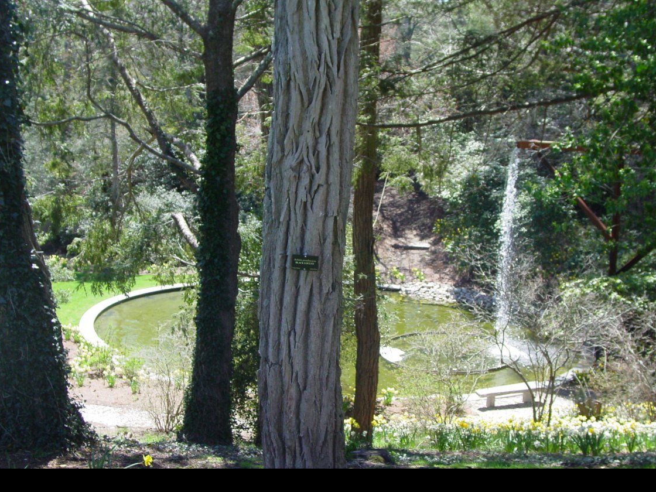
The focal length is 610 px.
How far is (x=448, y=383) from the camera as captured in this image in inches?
432

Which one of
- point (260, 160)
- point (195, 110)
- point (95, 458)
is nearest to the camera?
point (95, 458)

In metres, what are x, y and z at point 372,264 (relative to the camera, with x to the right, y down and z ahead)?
(0.82, 0.34, 11.28)

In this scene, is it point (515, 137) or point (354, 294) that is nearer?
point (354, 294)

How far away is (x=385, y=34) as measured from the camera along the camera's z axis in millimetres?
10947

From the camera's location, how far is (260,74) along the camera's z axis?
381 inches

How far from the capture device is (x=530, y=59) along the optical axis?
933cm

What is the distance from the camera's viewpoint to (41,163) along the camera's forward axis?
20.2 meters

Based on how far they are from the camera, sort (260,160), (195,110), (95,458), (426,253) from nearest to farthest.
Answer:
(95,458) < (260,160) < (195,110) < (426,253)

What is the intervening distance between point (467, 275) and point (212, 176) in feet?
52.6

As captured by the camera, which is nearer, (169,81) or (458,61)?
(458,61)

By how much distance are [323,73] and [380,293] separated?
31.2 ft

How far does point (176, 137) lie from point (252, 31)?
3.13m

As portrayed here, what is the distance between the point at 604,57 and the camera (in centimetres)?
602

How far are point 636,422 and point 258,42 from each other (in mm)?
8474

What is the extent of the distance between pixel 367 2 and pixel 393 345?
380 inches

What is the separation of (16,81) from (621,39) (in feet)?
20.0

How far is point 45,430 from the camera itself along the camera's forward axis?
6040mm

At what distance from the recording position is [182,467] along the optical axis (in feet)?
17.8

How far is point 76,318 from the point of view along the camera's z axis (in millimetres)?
18030

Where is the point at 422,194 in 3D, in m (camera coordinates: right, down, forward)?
(4.51, -2.49, 29.31)

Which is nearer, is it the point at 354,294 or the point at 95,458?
the point at 95,458

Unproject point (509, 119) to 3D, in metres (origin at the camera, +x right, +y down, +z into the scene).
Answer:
(4.54, -3.16, 15.22)
